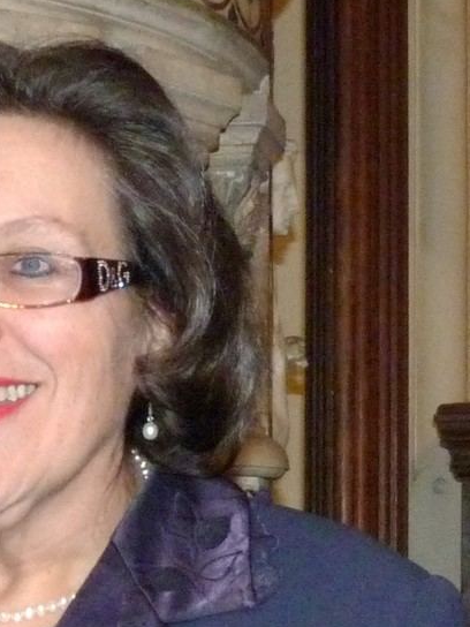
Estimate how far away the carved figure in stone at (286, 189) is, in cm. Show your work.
Endpoints: (287, 141), (286, 237)
True span ≈ 15.3 cm
Span in pixels = √((287 - 286)² + (237 - 141)²) = 96 px
Focal length ≈ 1820 px
Distance = focal length × true span / span in pixels = 1820 × 15.3 / 96 = 290.1 cm
